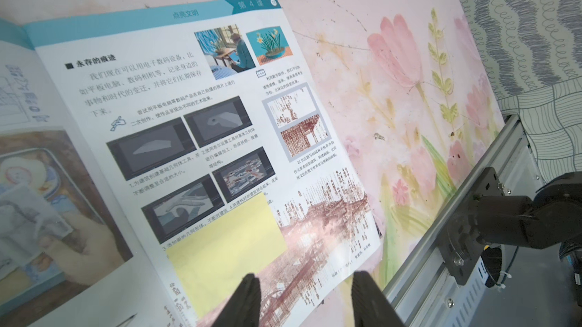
From the hand camera's perspective, the book is offset from the gripper centerline by 4.3 centimetres up.
Seen from the camera, the book lies at a depth of 17.1 centimetres.
Along where the gripper points, the separation between its tips and the note is 6.3 centimetres.
To grasp the note, the jaws have to slide left.
With respect to the fingers, the book is located on the left.
